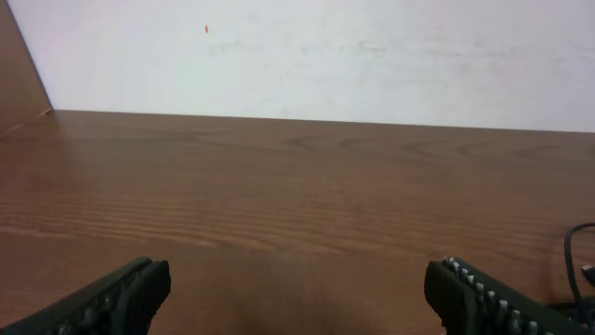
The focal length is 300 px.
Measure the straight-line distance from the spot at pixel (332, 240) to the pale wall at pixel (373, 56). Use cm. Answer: 36.8 centimeters.
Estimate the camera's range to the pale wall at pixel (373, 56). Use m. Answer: 0.548 meters.
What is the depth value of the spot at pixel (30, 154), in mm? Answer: 476 millimeters.
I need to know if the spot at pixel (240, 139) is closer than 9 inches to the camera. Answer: Nope.
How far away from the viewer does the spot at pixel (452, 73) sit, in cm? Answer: 55.7 centimeters.
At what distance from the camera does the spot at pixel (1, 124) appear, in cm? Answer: 53.7 centimeters.
